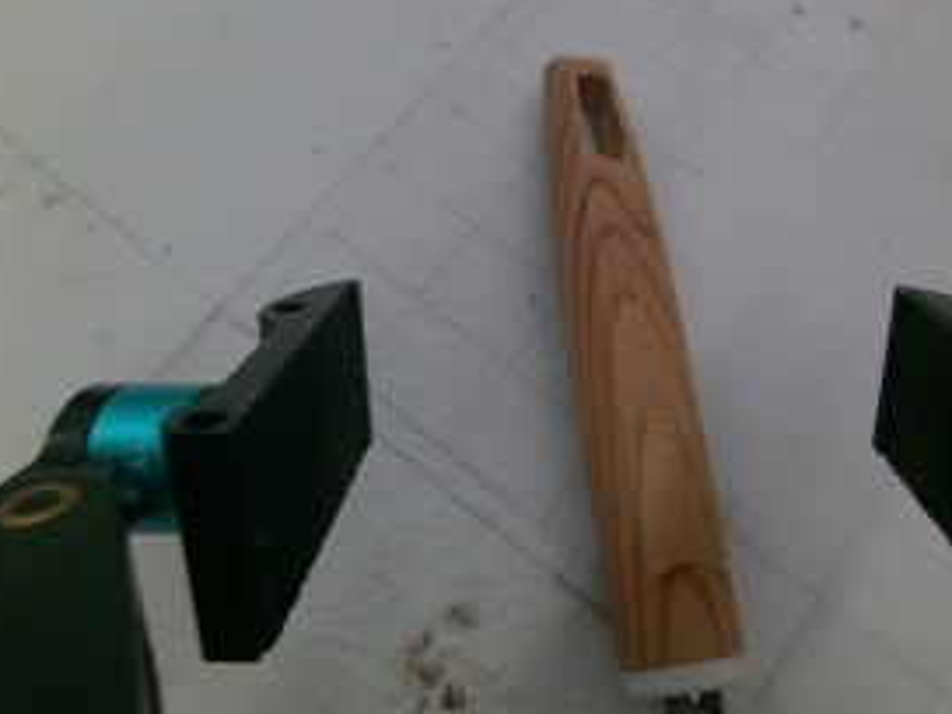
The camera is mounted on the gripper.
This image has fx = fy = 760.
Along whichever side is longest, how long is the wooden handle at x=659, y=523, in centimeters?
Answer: 11.7 cm
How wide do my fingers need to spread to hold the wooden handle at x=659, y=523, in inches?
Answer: 0.8 in
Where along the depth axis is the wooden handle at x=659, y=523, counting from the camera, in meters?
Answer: 0.120 m
